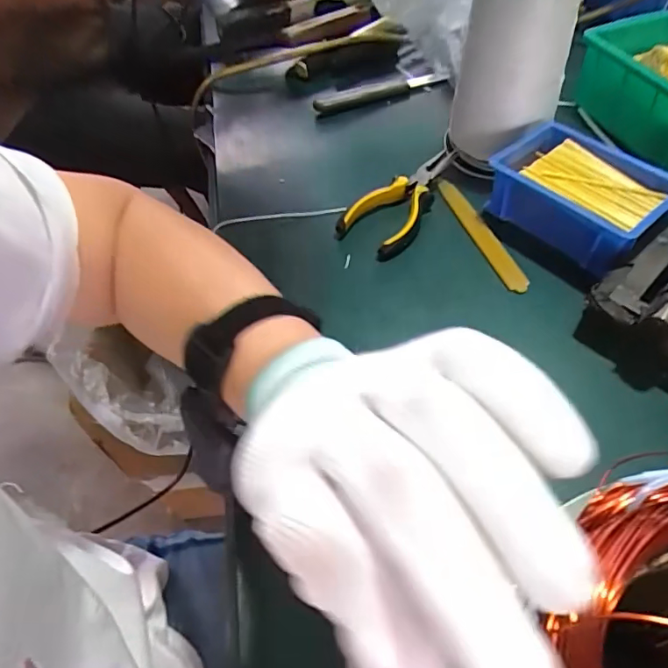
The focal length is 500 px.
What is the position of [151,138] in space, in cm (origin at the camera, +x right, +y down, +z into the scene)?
(-30.6, -32.9, 90.1)

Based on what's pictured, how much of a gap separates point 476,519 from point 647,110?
54.5 cm

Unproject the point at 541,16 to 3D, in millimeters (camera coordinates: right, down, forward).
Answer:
(173, -260, 412)

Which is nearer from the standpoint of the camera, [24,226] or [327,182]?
[24,226]

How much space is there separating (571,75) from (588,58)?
0.059 m

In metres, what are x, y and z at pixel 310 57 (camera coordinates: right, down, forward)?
(-0.024, -0.333, 0.631)

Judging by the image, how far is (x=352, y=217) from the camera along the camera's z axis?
476mm

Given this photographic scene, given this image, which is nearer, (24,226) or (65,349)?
(24,226)

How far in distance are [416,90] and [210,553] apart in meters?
0.563

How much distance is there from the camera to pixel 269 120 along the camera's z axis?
624 mm

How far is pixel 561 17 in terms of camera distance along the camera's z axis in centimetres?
41.5

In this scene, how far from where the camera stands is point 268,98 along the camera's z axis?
651 millimetres

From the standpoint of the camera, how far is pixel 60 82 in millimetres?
960

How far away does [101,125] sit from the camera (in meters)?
0.928

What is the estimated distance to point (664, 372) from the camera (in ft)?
1.115

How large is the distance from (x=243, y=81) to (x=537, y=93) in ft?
1.209

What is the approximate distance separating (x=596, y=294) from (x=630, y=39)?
14.23 inches

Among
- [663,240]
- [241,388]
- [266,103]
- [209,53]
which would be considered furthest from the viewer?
[209,53]

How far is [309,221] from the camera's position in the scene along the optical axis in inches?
19.64

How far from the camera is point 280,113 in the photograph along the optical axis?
2.022ft

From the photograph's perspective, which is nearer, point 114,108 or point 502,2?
point 502,2

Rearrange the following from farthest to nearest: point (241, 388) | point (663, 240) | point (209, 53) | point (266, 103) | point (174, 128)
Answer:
point (174, 128)
point (209, 53)
point (266, 103)
point (663, 240)
point (241, 388)

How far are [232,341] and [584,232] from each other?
1.028 ft
